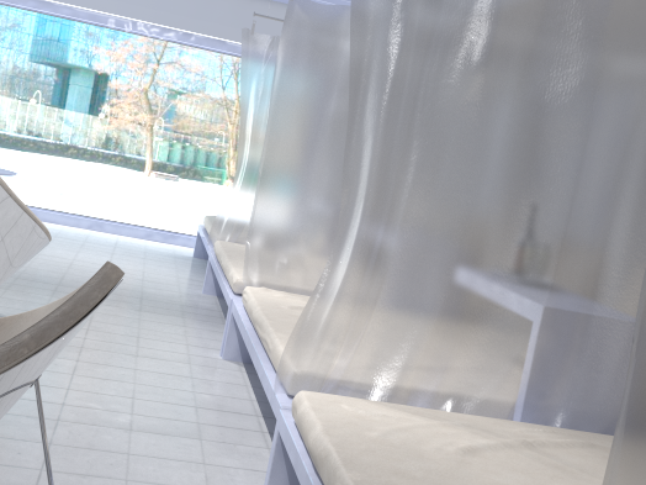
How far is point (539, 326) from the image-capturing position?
3450mm

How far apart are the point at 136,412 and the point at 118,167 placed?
8.16 meters

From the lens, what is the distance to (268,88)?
7.67 meters

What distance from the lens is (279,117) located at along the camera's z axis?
217 inches

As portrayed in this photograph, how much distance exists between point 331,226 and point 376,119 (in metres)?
2.29

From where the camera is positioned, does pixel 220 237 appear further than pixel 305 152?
Yes

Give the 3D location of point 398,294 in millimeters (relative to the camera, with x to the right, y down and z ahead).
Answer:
(239, 163, 3433)

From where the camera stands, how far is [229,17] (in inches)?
408

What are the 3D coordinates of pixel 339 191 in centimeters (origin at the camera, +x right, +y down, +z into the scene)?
(9, -26, 558)

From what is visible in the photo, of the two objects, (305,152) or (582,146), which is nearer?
(582,146)

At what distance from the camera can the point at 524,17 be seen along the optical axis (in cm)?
339

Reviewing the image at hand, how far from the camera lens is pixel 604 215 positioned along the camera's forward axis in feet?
11.6

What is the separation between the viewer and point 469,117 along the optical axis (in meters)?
3.38

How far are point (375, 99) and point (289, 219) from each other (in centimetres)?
230

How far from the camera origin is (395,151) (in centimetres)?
336

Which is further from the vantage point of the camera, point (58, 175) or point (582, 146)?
point (58, 175)

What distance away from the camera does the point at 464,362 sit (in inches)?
138

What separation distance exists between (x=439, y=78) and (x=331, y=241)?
7.54 ft

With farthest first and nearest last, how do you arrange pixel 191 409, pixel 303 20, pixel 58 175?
pixel 58 175, pixel 303 20, pixel 191 409

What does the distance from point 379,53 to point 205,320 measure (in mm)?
3559

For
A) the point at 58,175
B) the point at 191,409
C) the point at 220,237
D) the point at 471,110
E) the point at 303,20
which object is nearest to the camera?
the point at 471,110

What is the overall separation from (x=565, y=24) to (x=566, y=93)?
218 mm

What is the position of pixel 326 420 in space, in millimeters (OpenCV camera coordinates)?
(9, 473, 2919)
